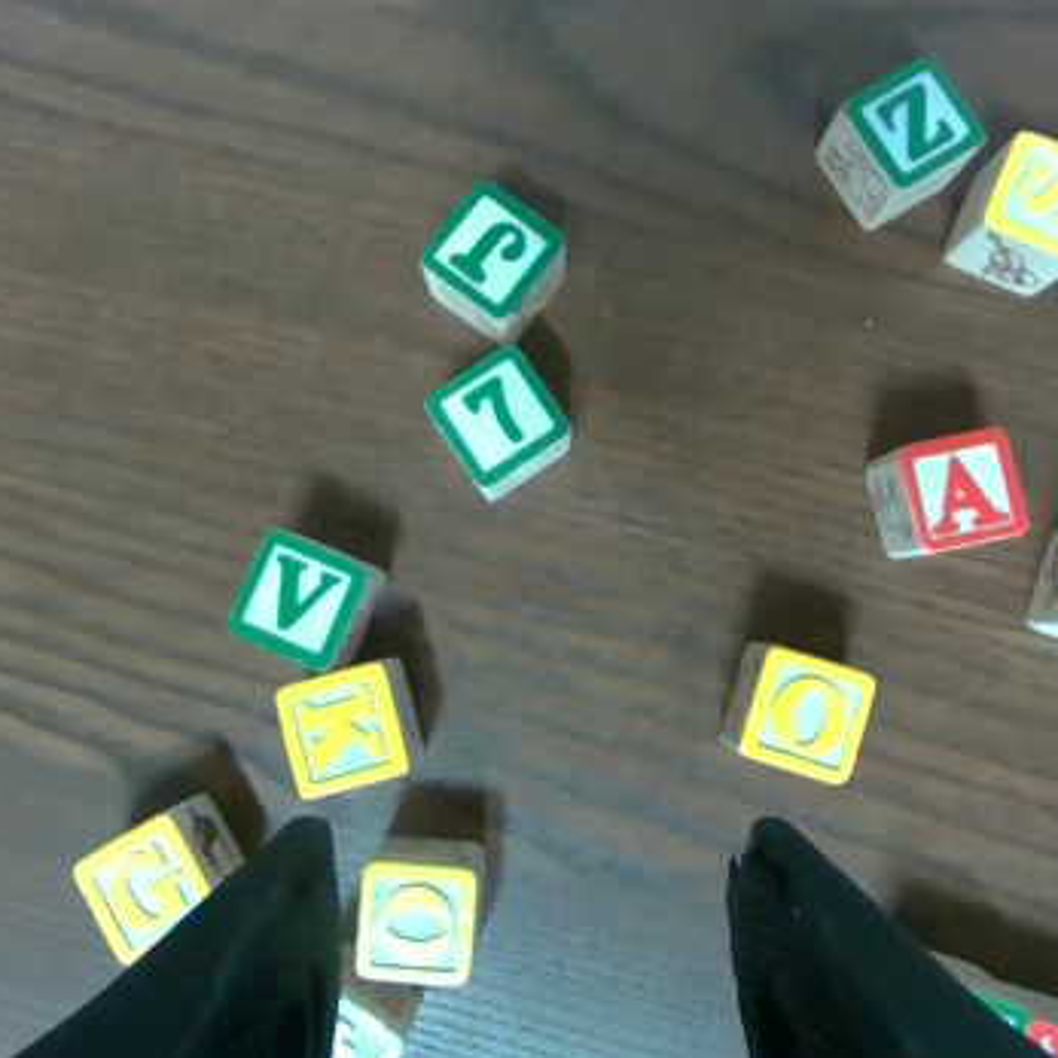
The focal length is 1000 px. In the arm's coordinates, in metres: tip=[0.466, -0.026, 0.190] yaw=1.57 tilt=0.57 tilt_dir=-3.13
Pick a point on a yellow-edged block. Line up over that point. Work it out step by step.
Yellow-edged block: at (349, 721)
Where the gripper would land: (526, 721)
Offset right in the picture ≈ -0.047 m
Offset up in the picture ≈ 0.002 m
Picture right, in the arm's axes = (cos(yaw), sin(yaw)) = (cos(1.57), sin(1.57)) = (0.001, 1.000)
Picture up, in the arm's axes = (-sin(yaw), cos(yaw)) = (-1.000, 0.001)
Move = offset right · picture right + offset up · picture up = -0.047 · (0.001, 1.000) + 0.002 · (-1.000, 0.001) = (-0.002, -0.047) m
Target = tip + move = (0.466, -0.026) + (-0.002, -0.047) = (0.464, -0.073) m
Distance to move = √((-0.002)² + (-0.047)²) = 0.047 m
Lined up before the move (within 0.02 m)? 0.047 ≥ 0.02, so no
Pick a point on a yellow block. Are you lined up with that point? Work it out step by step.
Yellow block: at (1053, 190)
Where the gripper would land: (526, 721)
Offset right in the picture ≈ 0.142 m
Offset up in the picture ≈ 0.146 m
Picture right, in the arm's axes = (cos(yaw), sin(yaw)) = (cos(1.57), sin(1.57)) = (0.001, 1.000)
Picture up, in the arm's axes = (-sin(yaw), cos(yaw)) = (-1.000, 0.001)
Move = offset right · picture right + offset up · picture up = 0.142 · (0.001, 1.000) + 0.146 · (-1.000, 0.001) = (-0.146, 0.142) m
Target = tip + move = (0.466, -0.026) + (-0.146, 0.142) = (0.320, 0.116) m
Distance to move = √((-0.146)² + 0.142²) = 0.204 m
Lined up (within 0.02 m)? 0.204 ≥ 0.02, so no
